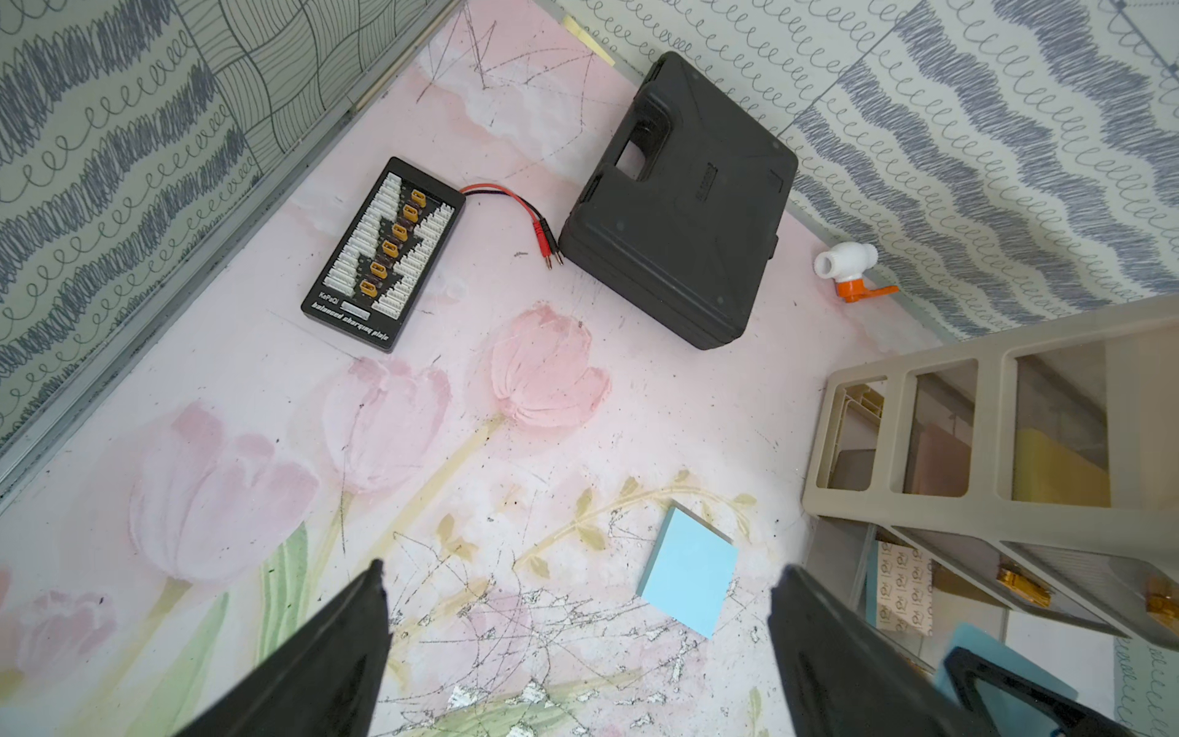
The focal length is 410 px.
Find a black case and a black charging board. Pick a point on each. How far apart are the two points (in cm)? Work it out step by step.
Black case: pixel (669, 234), depth ≈ 36.7 cm
Black charging board: pixel (366, 290), depth ≈ 31.5 cm
Difference in the image plane ≈ 24.8 cm
Depth difference = 36.7 - 31.5 = 5.2 cm
Total distance = √(difference in the image plane² + depth difference²) = √(24.8² + 5.2²) = 25.3 cm
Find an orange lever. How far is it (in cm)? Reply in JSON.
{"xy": [849, 290], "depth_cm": 50.5}
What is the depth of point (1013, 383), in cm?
31.9
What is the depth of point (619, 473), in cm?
37.4
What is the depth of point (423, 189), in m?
0.35
